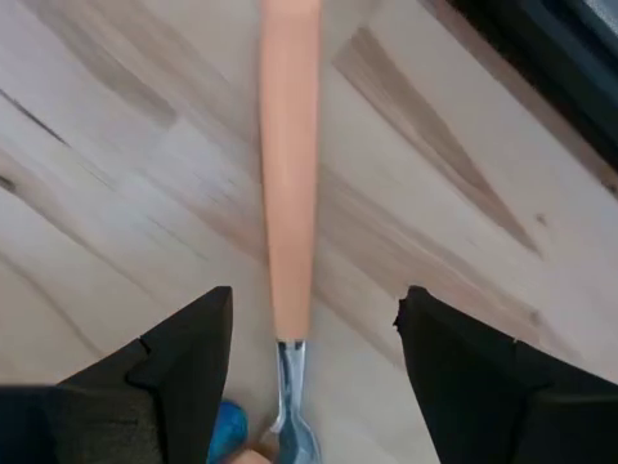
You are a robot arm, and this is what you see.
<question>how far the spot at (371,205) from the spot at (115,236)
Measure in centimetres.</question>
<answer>~8.5 cm.</answer>
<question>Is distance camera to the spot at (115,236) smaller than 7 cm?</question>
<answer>Nope.</answer>
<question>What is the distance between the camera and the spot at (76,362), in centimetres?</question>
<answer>~12.4 cm.</answer>
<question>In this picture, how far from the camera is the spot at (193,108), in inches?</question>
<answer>~5.3 in.</answer>
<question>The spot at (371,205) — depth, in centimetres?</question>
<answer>~14.7 cm.</answer>
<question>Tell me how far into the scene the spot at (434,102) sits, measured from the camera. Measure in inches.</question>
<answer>~6.0 in.</answer>
